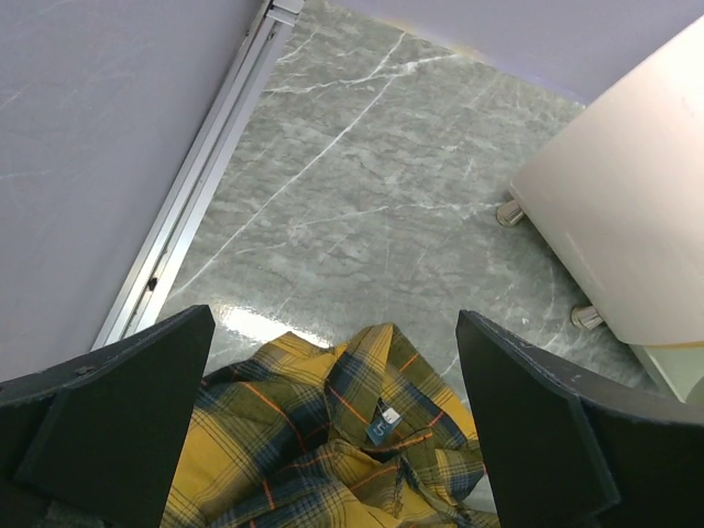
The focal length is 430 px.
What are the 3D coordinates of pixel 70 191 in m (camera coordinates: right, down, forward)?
(-0.183, -0.049, 0.279)

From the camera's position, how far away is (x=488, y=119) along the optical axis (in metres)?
0.471

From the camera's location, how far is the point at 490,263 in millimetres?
429

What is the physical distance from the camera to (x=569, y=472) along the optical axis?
74 millimetres

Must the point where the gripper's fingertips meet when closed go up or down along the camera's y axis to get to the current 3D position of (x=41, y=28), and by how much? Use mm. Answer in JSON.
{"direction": "up", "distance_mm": 137}

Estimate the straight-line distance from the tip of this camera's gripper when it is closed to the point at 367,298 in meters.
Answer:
0.253

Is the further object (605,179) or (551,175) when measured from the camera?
(551,175)

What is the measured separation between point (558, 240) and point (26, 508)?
369 millimetres

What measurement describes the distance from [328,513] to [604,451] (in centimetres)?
21.4

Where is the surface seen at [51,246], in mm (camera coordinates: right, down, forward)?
(-196, -13, 279)

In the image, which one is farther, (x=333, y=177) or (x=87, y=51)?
(x=333, y=177)

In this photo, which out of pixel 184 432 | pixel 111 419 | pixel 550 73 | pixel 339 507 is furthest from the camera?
pixel 550 73

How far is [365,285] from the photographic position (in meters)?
0.404

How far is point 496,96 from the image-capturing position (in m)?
0.480

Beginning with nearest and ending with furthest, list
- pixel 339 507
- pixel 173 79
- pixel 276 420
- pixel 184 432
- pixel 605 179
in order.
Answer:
pixel 184 432 < pixel 339 507 < pixel 605 179 < pixel 276 420 < pixel 173 79

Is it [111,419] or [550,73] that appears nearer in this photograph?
[111,419]

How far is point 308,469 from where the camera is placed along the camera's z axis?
0.916 feet

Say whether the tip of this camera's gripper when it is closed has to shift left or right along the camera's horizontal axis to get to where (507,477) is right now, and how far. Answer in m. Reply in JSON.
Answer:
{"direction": "right", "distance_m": 0.044}

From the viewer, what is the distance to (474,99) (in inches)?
18.67

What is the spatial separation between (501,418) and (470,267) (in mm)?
330

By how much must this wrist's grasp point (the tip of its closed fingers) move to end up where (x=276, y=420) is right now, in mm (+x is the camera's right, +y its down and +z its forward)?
(-48, 95, 164)

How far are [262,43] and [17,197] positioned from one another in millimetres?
328

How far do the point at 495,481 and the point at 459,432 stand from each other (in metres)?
0.263

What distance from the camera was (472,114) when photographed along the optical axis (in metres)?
0.469

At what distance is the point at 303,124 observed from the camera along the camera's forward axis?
1.424ft

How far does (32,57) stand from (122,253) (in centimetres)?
20.2

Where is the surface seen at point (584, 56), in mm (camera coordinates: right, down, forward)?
(249, -224, 453)
